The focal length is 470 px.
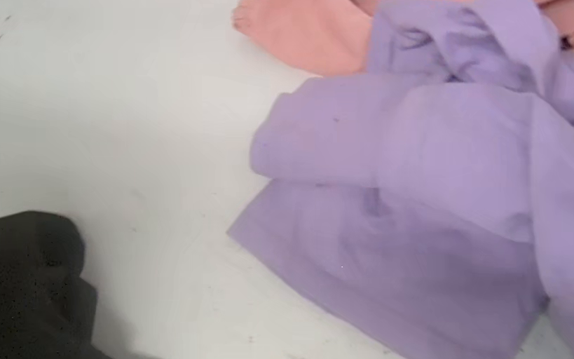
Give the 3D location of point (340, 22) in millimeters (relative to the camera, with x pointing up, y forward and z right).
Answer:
(114, 379, 44)

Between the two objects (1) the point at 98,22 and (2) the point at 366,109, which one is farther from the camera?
(1) the point at 98,22

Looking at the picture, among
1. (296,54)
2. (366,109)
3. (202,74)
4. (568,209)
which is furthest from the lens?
(202,74)

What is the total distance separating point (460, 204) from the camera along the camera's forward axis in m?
0.248

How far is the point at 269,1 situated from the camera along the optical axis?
403mm

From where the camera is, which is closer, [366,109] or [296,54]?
[366,109]

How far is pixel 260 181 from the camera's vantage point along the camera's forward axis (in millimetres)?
355

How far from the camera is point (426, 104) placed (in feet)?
0.907

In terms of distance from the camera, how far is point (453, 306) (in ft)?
0.885

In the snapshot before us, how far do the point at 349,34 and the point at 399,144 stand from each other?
0.445ft

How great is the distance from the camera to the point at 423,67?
0.340 m

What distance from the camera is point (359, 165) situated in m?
0.290

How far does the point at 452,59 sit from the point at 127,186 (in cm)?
25.6

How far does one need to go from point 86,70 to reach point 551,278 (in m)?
0.423

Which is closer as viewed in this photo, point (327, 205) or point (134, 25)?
point (327, 205)

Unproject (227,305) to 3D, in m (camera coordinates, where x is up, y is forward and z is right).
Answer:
(-0.079, 0.311, -0.038)

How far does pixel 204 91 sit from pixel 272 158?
0.121 metres

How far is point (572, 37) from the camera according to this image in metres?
0.317

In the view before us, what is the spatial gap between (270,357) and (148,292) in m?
0.100

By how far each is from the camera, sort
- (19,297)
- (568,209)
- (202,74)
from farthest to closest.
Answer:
1. (202,74)
2. (19,297)
3. (568,209)

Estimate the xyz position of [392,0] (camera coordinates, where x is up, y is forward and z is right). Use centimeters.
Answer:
(11.6, 33.6, 7.5)

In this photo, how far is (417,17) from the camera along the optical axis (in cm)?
30.7

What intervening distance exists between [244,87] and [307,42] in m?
0.063
